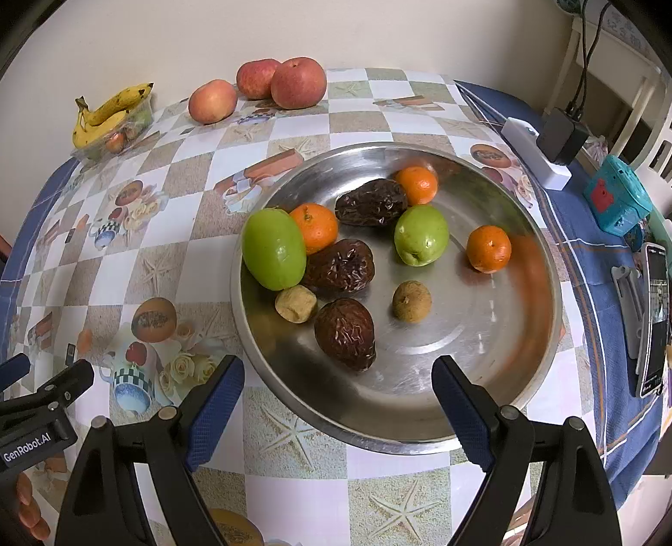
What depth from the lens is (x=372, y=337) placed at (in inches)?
5.85

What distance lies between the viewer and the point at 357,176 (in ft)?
0.730

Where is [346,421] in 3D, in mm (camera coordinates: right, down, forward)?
(6, 78, 124)

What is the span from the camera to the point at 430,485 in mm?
120

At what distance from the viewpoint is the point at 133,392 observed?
0.490ft

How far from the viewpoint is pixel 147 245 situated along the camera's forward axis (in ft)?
0.712

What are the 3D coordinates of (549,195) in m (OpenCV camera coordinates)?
(0.239, -0.091, 0.218)

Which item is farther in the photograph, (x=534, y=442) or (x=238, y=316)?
(x=238, y=316)

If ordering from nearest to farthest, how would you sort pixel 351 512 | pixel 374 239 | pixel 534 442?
1. pixel 534 442
2. pixel 351 512
3. pixel 374 239

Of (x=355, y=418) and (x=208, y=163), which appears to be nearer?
(x=355, y=418)

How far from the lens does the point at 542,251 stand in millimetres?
160

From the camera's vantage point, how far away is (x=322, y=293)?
184 mm

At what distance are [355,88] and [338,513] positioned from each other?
1.610ft

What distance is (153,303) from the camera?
0.613 ft

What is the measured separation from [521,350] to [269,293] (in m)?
0.181

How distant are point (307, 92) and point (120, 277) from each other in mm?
303

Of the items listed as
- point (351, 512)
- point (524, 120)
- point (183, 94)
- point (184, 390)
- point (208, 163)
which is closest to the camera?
point (351, 512)

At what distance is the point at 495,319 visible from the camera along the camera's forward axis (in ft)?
0.558

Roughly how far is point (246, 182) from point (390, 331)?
192 millimetres

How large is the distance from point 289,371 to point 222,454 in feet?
0.263

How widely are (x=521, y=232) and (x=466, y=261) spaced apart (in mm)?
57

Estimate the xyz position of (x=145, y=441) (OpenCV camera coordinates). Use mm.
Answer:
(-56, 49, 51)
